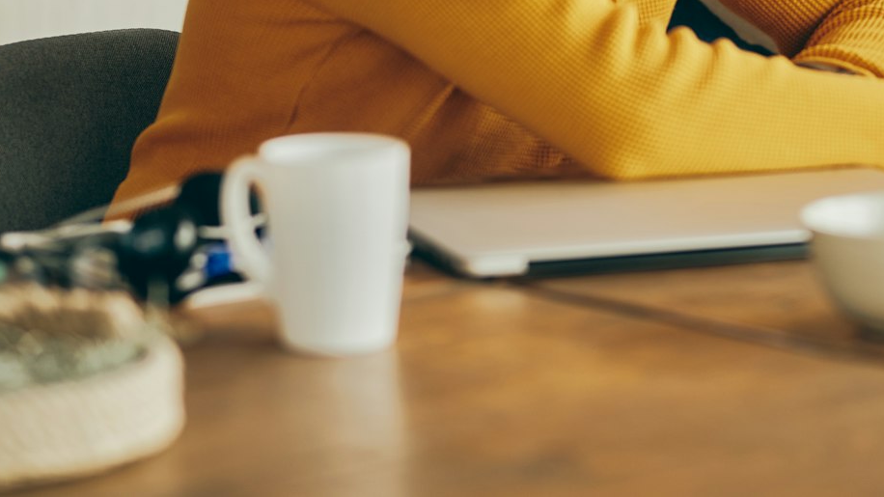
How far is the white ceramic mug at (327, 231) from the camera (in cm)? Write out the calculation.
Edges: (315, 133), (315, 353)
Actual size ~ 11.5 cm
Size in the image = 353 - 133 = 220 px
Focal length ~ 4100 px
Distance from the camera = focal length * actual size / size in the image = 4100 * 11.5 / 220 = 214.3 cm
